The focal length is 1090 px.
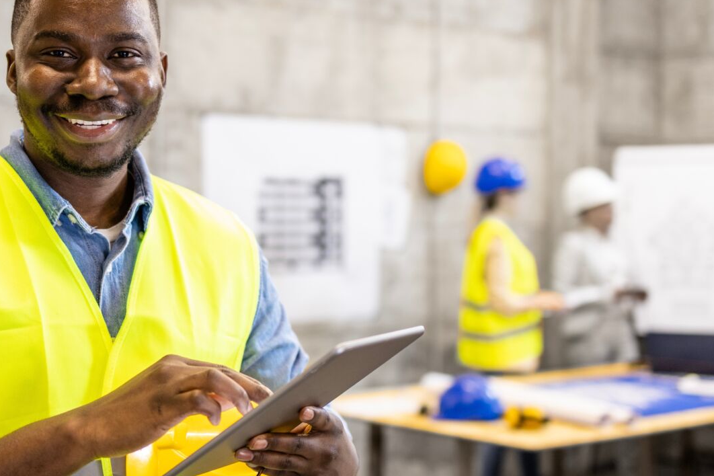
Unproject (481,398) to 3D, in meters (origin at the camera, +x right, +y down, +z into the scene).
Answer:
(0.47, 0.61, 4.18)

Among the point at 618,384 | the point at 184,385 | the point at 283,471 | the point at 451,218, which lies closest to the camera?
the point at 184,385

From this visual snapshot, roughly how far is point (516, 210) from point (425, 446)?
150 centimetres

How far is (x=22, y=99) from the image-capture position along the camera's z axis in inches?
52.7

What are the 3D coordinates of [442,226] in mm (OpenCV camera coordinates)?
(487, -67, 6234)

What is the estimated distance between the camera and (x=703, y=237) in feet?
21.1

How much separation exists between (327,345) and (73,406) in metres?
4.55

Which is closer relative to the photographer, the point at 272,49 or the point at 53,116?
the point at 53,116

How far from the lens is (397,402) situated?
14.9 ft

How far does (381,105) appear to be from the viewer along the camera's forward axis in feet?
19.5

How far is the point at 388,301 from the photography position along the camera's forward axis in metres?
6.02

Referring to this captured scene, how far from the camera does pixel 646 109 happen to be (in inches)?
287

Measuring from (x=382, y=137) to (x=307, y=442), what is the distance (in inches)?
188

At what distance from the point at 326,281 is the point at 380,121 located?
94cm

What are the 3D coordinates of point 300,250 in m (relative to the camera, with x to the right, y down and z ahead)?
(-0.29, 0.06, 5.59)

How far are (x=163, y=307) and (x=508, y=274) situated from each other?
402cm

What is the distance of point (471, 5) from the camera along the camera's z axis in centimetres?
637

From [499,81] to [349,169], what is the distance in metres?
1.28

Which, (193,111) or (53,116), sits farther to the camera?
(193,111)

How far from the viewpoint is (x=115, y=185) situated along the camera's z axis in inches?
56.6

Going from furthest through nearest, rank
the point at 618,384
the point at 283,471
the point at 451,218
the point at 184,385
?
the point at 451,218 → the point at 618,384 → the point at 283,471 → the point at 184,385

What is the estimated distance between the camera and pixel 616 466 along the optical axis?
6.98 m
